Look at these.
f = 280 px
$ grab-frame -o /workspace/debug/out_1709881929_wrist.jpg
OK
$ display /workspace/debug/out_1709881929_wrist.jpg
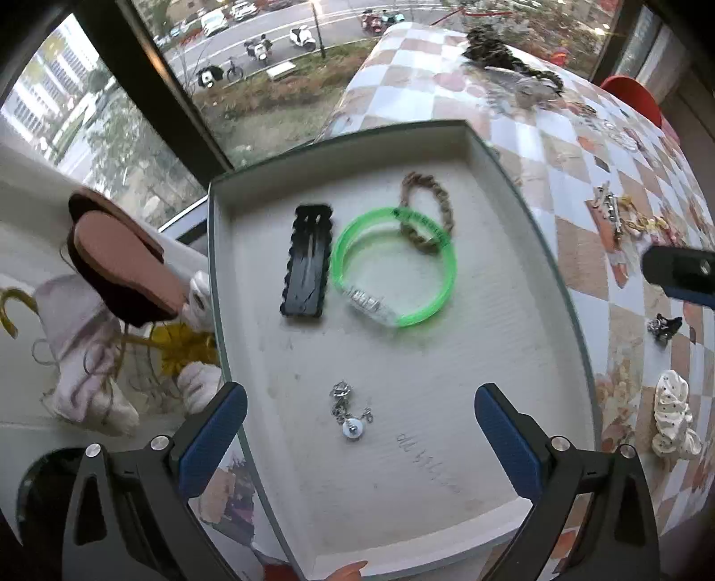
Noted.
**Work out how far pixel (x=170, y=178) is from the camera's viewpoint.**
Around 132.8 centimeters.

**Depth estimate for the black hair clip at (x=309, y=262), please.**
Estimated at 18.0 centimeters.

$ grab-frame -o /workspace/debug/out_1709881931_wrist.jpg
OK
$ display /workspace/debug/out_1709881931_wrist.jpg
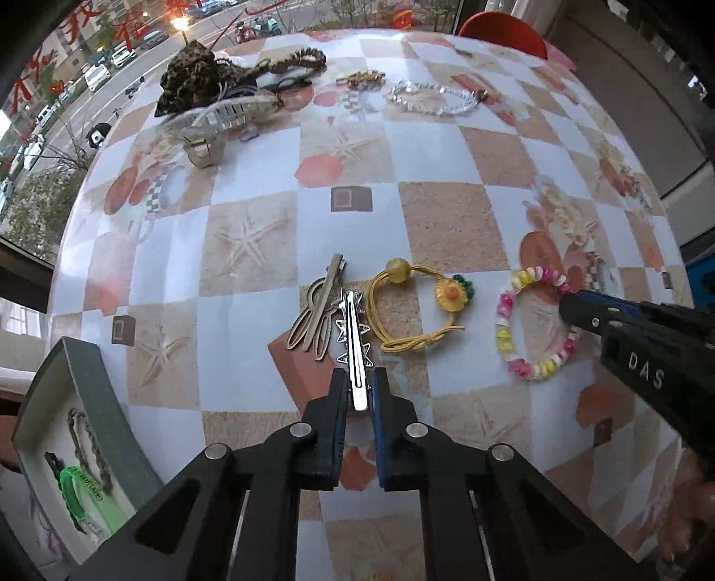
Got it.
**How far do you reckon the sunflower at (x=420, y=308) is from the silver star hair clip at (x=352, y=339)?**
I'd say 4.1 centimeters.

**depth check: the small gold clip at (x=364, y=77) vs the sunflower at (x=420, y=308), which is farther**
The small gold clip is farther.

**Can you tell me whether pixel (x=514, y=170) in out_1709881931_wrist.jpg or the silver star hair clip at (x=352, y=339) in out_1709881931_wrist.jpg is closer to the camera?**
The silver star hair clip at (x=352, y=339) in out_1709881931_wrist.jpg, by the look of it.

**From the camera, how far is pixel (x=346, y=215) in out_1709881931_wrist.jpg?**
About 16.0 centimeters from the camera.

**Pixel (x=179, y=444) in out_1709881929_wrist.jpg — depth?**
Roughly 6.1 centimeters.

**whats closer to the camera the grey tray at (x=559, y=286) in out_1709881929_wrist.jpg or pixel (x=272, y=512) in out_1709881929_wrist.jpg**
Pixel (x=272, y=512) in out_1709881929_wrist.jpg sits closer.

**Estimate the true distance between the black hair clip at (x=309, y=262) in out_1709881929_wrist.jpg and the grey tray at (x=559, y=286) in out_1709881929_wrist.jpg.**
About 16.6 centimeters apart.

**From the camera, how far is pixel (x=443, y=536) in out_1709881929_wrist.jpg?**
Close to 13.1 centimeters.

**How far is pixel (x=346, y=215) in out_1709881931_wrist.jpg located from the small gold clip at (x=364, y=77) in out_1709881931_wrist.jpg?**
About 16.6 centimeters apart.

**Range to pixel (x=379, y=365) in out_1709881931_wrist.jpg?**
14.0 centimeters.

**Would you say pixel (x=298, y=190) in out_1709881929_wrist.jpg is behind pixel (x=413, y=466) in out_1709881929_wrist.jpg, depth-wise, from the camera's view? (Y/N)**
Y

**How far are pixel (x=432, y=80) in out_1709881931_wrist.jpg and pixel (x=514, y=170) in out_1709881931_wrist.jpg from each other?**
Around 13.3 centimeters.

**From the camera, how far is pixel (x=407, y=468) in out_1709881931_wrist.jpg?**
Depth: 6.2 centimeters.

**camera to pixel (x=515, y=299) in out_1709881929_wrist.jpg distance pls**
17.1 centimeters.

